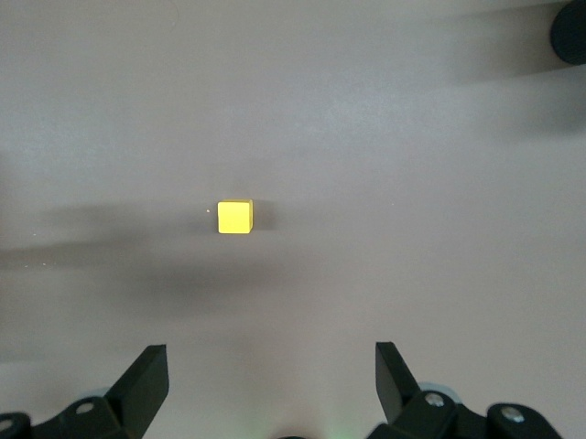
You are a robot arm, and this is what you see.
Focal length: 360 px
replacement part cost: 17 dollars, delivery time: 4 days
Prompt: Up-down offset from the TCP line to the yellow block at (235,217), per the wrist camera? Use a full sentence.
Response: Seen from the wrist camera, the yellow block at (235,217) sits off the gripper axis vertically, at 0.8 inches up.

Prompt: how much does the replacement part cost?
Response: the replacement part costs 17 dollars.

Prompt: Is the yellow block at (235,217) on the gripper's right or left side? Use a full sentence.
Response: To center on the yellow block at (235,217), the arm must translate left.

Prompt: Compute the distance along the gripper's forward axis from the finger tips to the yellow block at (235,217). Use a full sentence.
Response: Looking down the gripper's axis, the fingertips are behind the yellow block at (235,217) by 15.4 inches.

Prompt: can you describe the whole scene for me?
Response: a small yellow block sits on a plain grey surface with soft shadows around it. two black gripper fingers come in from the bottom corners, and a dark rounded object is partly visible at the top right.

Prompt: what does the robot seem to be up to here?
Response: probably reaching for a small block

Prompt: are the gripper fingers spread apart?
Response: yes, they're wide open

